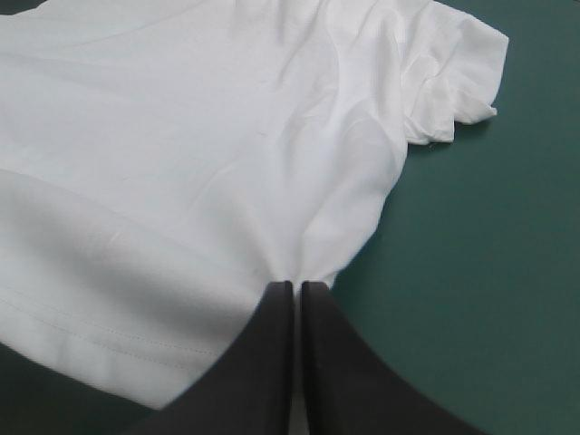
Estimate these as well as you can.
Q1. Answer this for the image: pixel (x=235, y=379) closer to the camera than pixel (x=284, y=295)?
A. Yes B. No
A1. A

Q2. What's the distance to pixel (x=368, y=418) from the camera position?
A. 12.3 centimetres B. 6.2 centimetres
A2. B

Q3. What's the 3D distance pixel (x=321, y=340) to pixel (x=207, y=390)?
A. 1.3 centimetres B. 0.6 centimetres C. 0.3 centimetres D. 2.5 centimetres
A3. D

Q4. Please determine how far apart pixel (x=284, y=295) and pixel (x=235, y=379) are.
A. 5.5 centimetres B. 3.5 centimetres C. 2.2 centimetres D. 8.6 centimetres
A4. B

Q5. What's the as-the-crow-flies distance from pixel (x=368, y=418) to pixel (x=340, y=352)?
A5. 2.1 centimetres

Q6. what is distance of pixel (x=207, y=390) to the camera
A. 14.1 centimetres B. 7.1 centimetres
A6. B

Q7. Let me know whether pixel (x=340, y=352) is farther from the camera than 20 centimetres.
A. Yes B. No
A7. B

